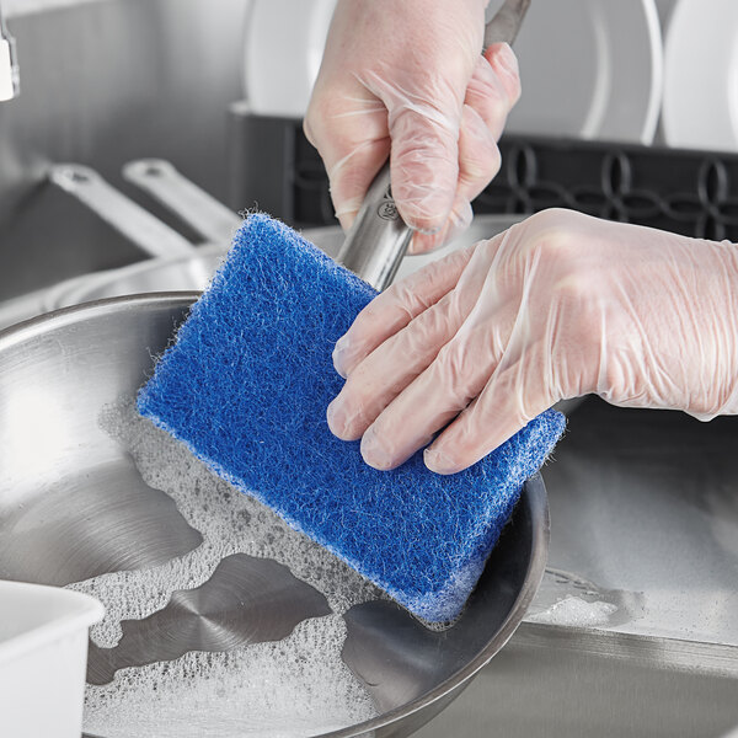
Compute the depth of the blue sponge in camera coordinates. 59.2 centimetres.
what is distance of the pan handle at (119, 210) to the camera 84.4 centimetres.
Estimate the camera's range to the point at (524, 496). 57.1 centimetres.
Estimate the real-world distance between the blue sponge at (289, 443) and the pan handle at (119, 210). 29.7 centimetres.
The point at (566, 370) is how far from the point at (524, 496)? 5.3 centimetres.
Guess how far the point at (447, 331) is from the lens. 56.9 centimetres.
Determine whether the point at (566, 370) is positioned at a distance of less than 20 centimetres from the camera. No.
How far off is the point at (486, 340) from whoever took this picture? 56.0 centimetres.
